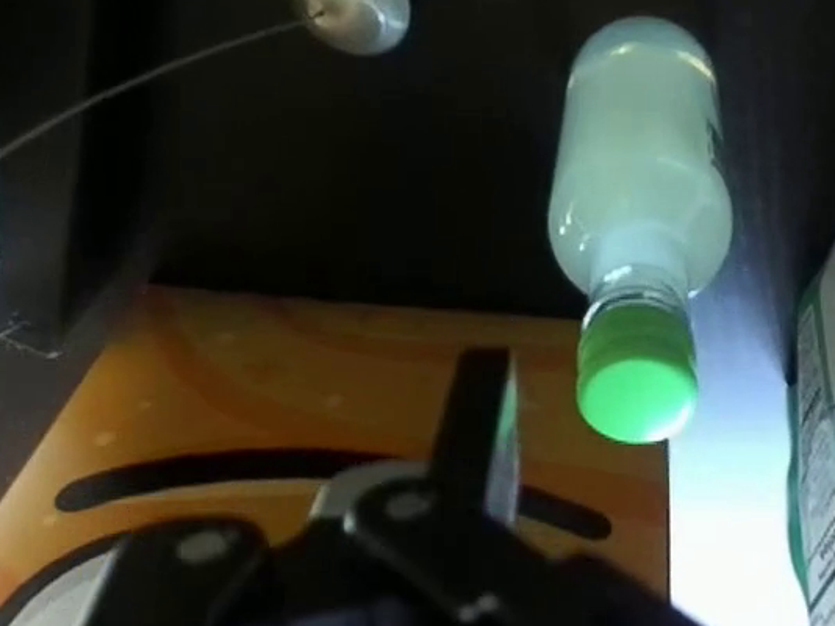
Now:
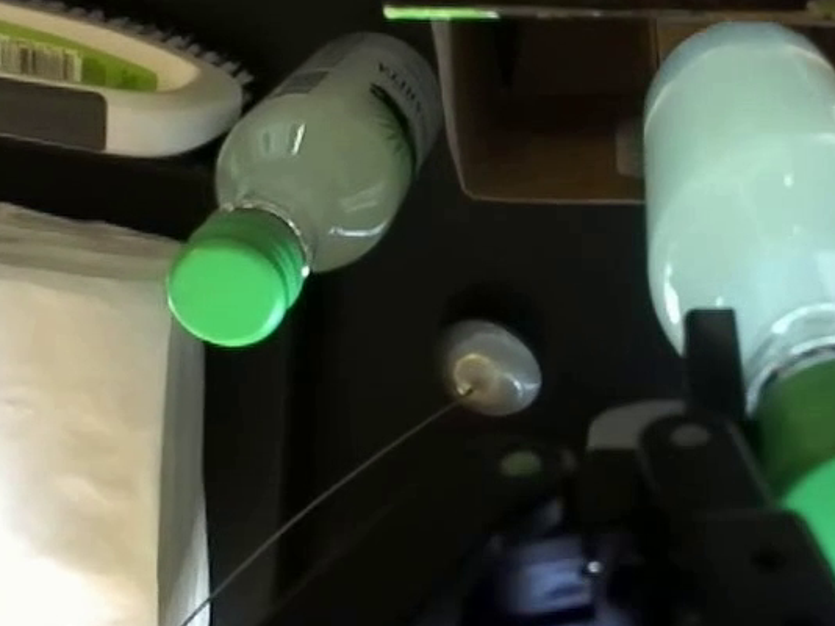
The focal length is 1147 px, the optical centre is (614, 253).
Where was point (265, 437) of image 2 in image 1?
[65, 32]
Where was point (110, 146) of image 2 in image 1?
out of view
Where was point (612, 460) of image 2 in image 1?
on the gripper
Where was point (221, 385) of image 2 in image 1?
out of view
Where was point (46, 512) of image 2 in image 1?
out of view
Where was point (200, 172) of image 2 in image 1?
out of view
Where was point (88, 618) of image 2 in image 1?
out of view
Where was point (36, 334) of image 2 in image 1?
out of view
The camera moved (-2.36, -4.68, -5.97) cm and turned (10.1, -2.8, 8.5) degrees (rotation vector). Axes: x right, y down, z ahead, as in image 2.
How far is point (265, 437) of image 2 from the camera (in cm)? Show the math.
Same point in image 1: (65, 32)
Lens distortion: small
Corrected for the turn = (65, 32) rotated by (-10.1, 2.8, -8.5) degrees = (127, 315)
Shift in x = 127 − 265 = -138 px
Pixels from centre = 127 − 614 = -487 px
Depth = (focal length × move right − pixels from centre × move ahead) / shift = (1147 × (-2.36) − (-487) × (-5.97)) / (-138) = (-2706.92 − 2907.39) / (-138) = -5614.31 / (-138) = 40.7 cm
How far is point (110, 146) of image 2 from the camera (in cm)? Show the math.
Same point in image 1: out of view, so can't triangulate
Estimated depth ≈ 33.8 cm
